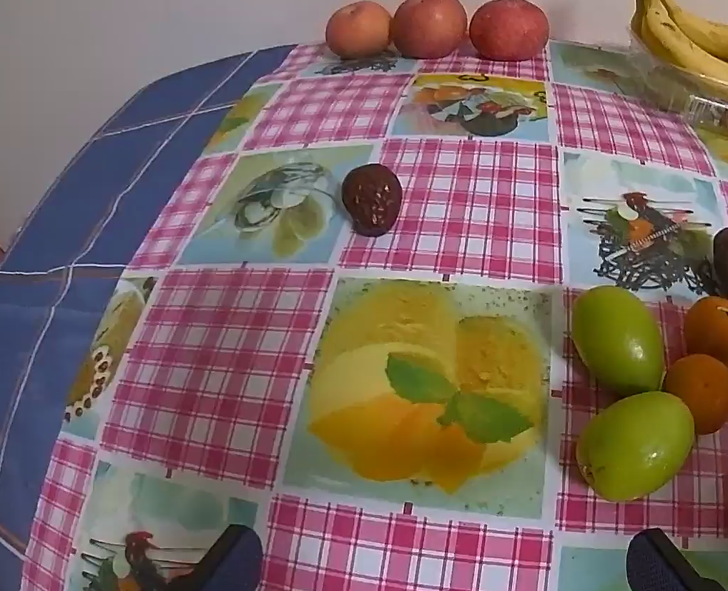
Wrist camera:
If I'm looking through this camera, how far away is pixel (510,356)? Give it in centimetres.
About 19.4 cm
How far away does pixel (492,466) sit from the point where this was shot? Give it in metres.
About 0.165 m
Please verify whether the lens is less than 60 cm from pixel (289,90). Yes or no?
Yes
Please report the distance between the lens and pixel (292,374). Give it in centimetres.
About 21.1 cm
